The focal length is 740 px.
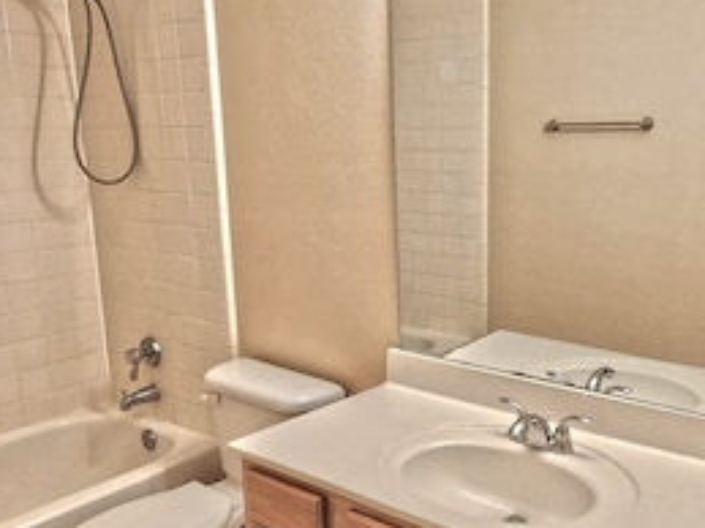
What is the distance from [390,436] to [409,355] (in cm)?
33

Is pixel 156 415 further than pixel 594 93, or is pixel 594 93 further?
pixel 156 415

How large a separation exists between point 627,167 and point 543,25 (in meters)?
0.36

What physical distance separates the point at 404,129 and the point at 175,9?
927mm

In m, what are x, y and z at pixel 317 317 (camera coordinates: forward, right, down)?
(2.18, -0.08, 0.16)

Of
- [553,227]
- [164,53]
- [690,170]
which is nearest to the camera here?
[690,170]

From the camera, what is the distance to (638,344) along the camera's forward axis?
1460 mm

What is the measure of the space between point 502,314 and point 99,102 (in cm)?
169

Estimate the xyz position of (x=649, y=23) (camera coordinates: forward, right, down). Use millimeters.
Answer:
(1370, 583, -468)

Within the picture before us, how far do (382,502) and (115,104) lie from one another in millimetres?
1832

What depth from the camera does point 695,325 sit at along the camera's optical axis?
1.37m

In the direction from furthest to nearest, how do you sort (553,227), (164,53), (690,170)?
1. (164,53)
2. (553,227)
3. (690,170)

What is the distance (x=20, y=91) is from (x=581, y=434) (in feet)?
7.19

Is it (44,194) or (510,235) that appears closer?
(510,235)

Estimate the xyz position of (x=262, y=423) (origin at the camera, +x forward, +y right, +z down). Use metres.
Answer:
(2.20, -0.24, 0.46)

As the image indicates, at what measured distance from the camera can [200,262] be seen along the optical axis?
97.9 inches

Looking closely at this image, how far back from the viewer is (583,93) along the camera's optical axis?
149 centimetres

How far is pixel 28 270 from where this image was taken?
279 centimetres

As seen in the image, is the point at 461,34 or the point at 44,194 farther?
the point at 44,194

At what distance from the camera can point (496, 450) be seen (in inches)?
59.1

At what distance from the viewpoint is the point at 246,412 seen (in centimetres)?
224

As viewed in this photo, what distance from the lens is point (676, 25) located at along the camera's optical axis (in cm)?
133

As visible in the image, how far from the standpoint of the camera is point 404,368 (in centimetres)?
189
